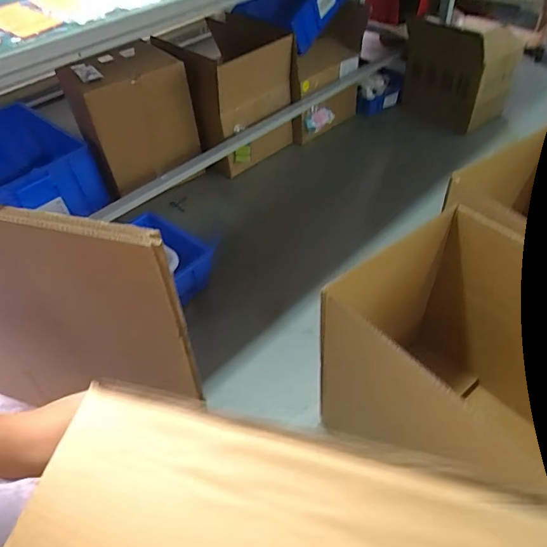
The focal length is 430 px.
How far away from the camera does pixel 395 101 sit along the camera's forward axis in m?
1.857

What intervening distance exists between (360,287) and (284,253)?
3.428 feet

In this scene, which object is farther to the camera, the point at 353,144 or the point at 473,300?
the point at 353,144

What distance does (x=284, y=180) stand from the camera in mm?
1744

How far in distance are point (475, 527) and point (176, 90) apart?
145.6 cm

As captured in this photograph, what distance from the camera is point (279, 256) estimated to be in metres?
1.735

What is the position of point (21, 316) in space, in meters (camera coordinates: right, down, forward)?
(-0.445, 0.077, 0.759)

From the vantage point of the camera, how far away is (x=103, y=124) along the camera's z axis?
1.396m

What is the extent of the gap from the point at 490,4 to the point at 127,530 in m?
2.878

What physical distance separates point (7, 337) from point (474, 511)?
82.4 centimetres

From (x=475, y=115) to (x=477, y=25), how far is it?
481mm

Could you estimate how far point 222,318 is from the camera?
119.0 centimetres

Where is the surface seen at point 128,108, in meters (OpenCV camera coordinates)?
(-0.470, -0.535, 1.390)

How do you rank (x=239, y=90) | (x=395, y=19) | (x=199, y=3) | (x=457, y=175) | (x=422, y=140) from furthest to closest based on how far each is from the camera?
(x=395, y=19) > (x=422, y=140) > (x=239, y=90) > (x=457, y=175) > (x=199, y=3)

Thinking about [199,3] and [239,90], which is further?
[239,90]

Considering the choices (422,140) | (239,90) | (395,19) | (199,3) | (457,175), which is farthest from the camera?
(395,19)

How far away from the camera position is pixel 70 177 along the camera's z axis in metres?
1.408

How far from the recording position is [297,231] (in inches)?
69.15

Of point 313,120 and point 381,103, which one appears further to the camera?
point 381,103

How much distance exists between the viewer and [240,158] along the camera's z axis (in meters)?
1.525

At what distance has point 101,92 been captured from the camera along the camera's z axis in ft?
4.401

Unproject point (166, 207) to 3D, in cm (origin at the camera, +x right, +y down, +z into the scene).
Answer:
(-39.0, -24.2, 156.5)

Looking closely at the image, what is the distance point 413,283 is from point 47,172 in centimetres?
118.1
